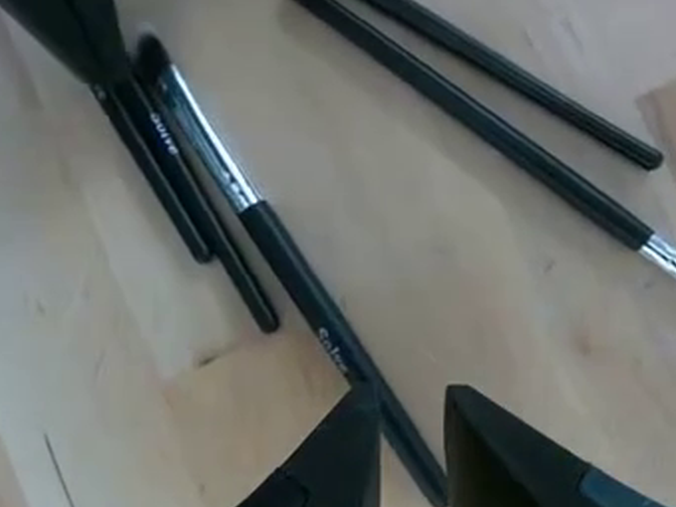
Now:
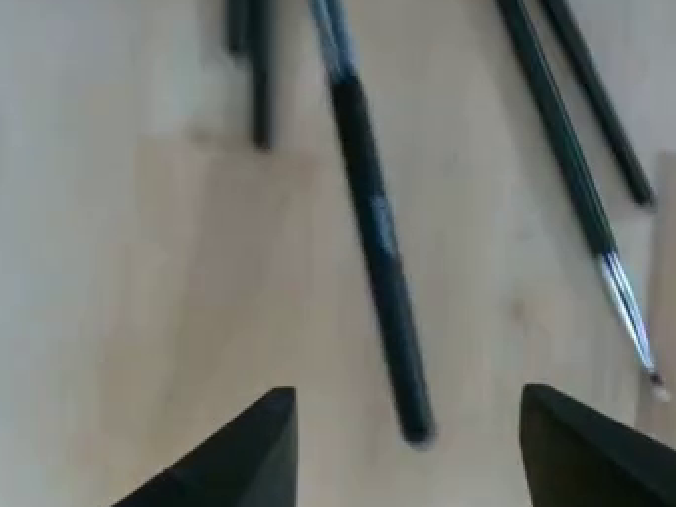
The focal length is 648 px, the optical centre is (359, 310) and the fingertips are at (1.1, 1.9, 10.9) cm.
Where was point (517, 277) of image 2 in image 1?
[565, 308]
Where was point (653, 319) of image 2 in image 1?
out of view
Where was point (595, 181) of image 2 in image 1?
[583, 174]
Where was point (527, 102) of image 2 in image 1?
[473, 140]
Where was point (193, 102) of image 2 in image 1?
[190, 329]
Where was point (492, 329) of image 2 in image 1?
[565, 371]
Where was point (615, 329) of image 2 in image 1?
out of view
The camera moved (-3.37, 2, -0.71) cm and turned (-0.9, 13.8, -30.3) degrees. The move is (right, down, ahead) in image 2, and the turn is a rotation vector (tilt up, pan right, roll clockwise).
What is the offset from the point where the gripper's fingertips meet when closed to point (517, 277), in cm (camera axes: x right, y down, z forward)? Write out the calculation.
In image 1: (565, 308)
Lens distortion: small
Corrected for the turn = (565, 308) rotated by (0.9, -13.8, 30.3) degrees = (386, 359)
Parallax in x = 386 - 517 = -131 px
Pixels from centre = 386 - 359 = 27 px
Depth = (focal length * move right - pixels from centre * move ahead) / parallax = (648 * (-3.37) - 27 * (-0.71)) / (-131) = (-2183.76 - (-19.17)) / (-131) = -2164.59 / (-131) = 16.5 cm
Right of the camera = (x - centre x) * depth / focal length = (517 - 359) * 16.5 / 648 = 4.0 cm
Down from the camera = (y - centre y) * depth / focal length = (277 - 310) * 16.5 / 648 = -0.8 cm
Offset = (right, down, depth) - fingertips = (4.0, -0.8, 16.5) - (1.1, 1.9, 10.9) = (2.9, -2.7, 5.6) cm
Would the fingertips close on that exact spot? no
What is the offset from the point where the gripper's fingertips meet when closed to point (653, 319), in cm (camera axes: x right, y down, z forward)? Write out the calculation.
In image 1: out of view, so can't triangulate
Depth by eye ~ 16.8 cm
Right of the camera = (x - centre x) * depth / focal length = (653 - 359) * 16.8 / 648 = 7.6 cm
Down from the camera = (y - centre y) * depth / focal length = (319 - 310) * 16.8 / 648 = 0.2 cm
Offset = (right, down, depth) - fingertips = (7.6, 0.2, 16.8) - (1.1, 1.9, 10.9) = (6.5, -1.7, 5.9) cm
Would the fingertips close on that exact spot? no
